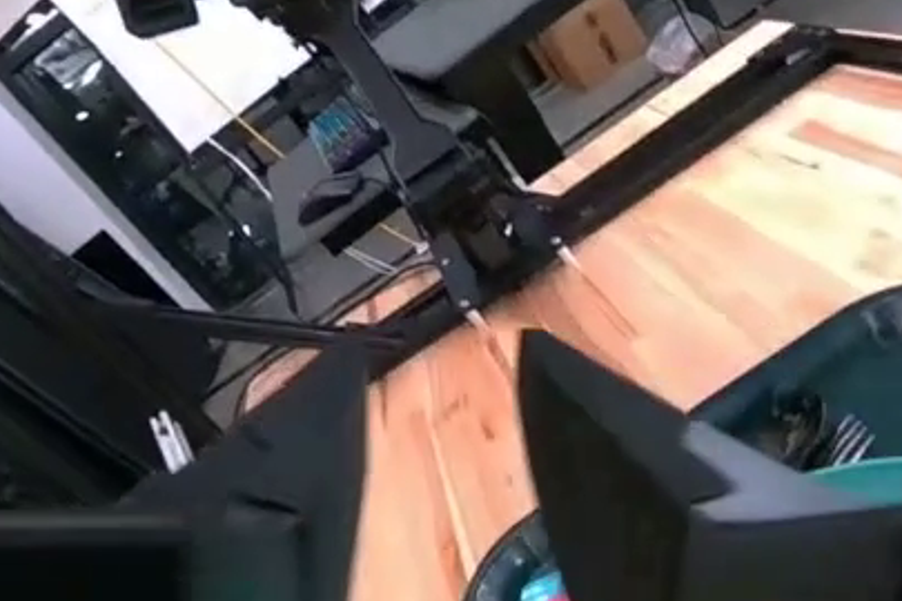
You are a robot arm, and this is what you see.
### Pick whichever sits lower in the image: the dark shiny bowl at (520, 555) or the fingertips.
the dark shiny bowl at (520, 555)

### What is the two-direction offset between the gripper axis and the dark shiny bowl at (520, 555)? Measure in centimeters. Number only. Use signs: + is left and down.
-7.1, 27.8

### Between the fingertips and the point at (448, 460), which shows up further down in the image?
the point at (448, 460)

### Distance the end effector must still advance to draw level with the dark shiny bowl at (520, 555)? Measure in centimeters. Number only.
24.2

